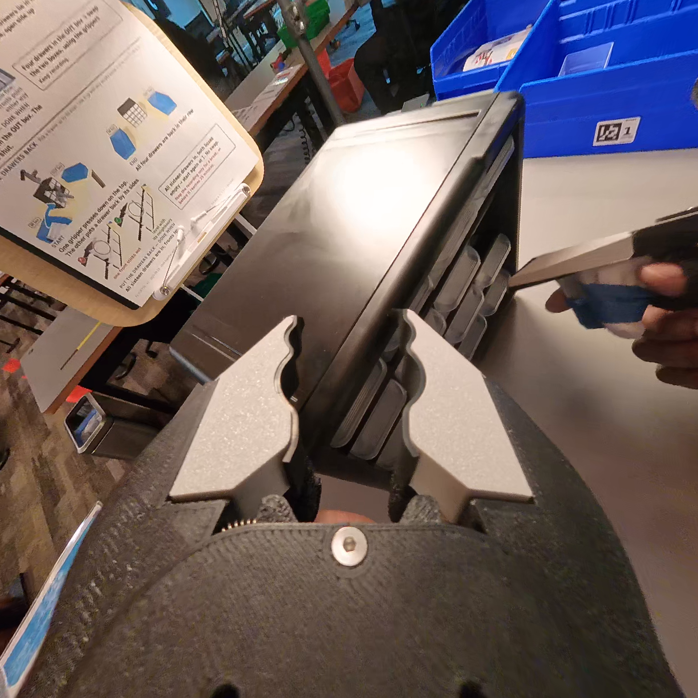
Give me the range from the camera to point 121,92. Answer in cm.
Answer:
About 34.3 centimeters
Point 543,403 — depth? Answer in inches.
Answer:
About 11.3 inches
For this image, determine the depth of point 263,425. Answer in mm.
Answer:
About 78 millimeters
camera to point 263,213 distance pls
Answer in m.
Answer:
About 2.682 meters
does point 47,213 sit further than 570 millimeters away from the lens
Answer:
No
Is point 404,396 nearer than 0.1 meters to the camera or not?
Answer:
No
